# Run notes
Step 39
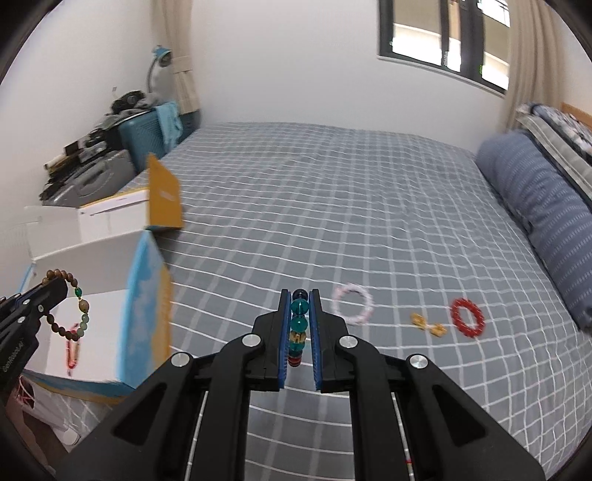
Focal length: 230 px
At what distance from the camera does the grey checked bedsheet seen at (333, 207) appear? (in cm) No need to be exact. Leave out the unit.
57
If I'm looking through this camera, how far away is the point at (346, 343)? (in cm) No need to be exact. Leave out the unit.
8
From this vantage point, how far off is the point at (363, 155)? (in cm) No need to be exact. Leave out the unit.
82
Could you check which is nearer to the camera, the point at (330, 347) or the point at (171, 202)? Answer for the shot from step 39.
point at (330, 347)
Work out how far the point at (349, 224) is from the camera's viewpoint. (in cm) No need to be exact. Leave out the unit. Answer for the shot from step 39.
51
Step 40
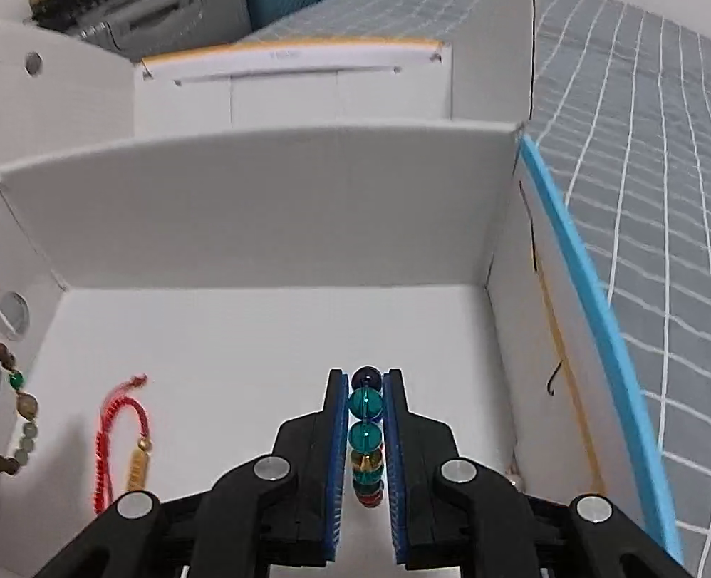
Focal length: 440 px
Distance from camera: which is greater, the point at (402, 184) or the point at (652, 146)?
point at (652, 146)
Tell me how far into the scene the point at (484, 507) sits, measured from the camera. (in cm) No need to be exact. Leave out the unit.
6
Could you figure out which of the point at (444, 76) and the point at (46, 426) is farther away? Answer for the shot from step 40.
point at (444, 76)
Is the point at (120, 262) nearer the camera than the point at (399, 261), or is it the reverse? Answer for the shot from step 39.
point at (120, 262)
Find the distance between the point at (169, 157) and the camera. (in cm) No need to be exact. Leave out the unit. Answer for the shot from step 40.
22
